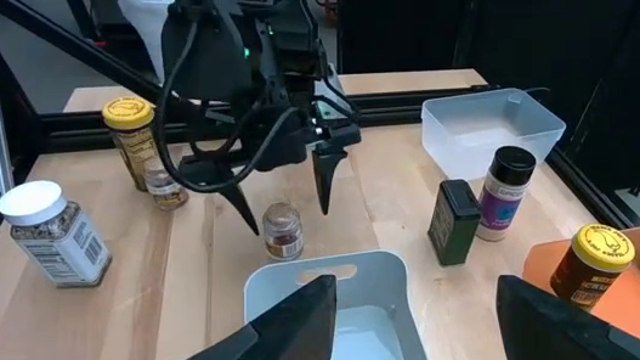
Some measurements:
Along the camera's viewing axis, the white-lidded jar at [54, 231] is 13.5 inches out.
